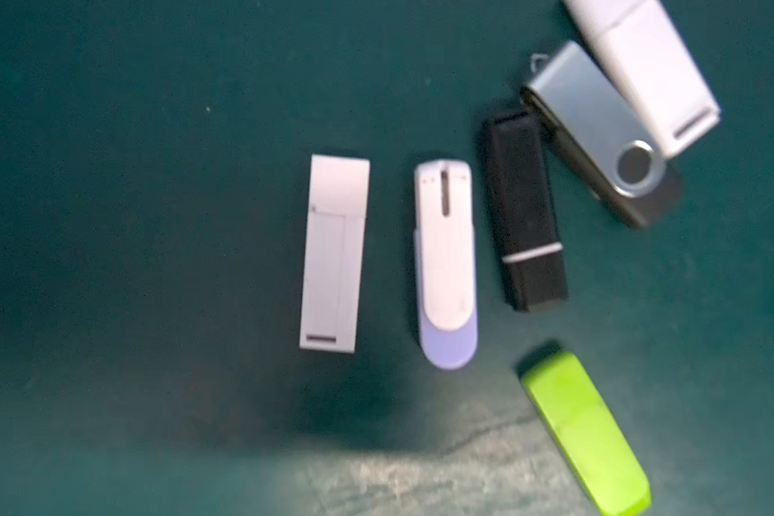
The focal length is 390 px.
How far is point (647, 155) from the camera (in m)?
0.12
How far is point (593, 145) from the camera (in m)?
0.12
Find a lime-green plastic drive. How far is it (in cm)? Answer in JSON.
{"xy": [587, 437], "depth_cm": 13.1}
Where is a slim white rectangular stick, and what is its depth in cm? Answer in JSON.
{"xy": [335, 253], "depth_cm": 12.7}
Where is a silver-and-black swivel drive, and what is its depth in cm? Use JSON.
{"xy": [602, 132], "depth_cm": 11.7}
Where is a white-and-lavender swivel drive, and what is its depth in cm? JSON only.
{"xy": [446, 264], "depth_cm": 12.4}
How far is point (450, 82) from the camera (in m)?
0.12
